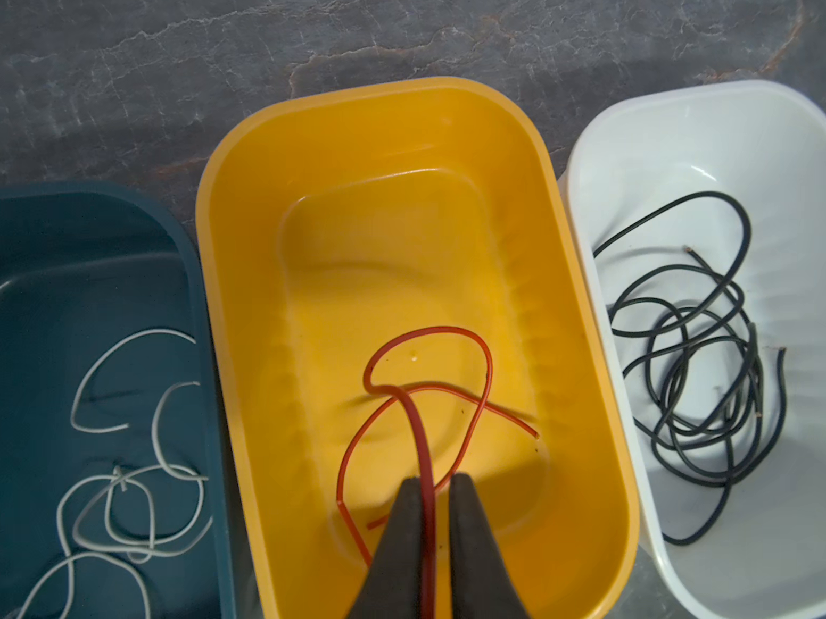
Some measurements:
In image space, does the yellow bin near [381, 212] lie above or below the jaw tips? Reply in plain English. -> The yellow bin near [381, 212] appears above the jaw tips in the frame.
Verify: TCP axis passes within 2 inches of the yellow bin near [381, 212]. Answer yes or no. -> yes
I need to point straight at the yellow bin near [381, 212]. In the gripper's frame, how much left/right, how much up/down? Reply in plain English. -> To line the gripper up with the yellow bin near [381, 212] in its own frame, it should move 2.7 centimeters to the left and 3.0 centimeters up.
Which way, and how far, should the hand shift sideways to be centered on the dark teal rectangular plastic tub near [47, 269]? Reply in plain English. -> I need to move sideways to line up with the dark teal rectangular plastic tub near [47, 269], and the move is 20.9 centimeters to the left.
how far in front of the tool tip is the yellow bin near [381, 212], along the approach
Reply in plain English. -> Depth-wise, along the approach, the yellow bin near [381, 212] lies in front of the fingers by 16.2 centimeters.
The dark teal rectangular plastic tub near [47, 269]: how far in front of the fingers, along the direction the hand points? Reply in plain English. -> The forward offset of the dark teal rectangular plastic tub near [47, 269] from the gripper's fingertips along the gripper's pointing direction is 12.5 centimeters.
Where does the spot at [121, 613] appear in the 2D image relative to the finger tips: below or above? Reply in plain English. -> In the 2D image, the spot at [121, 613] is below the finger tips.
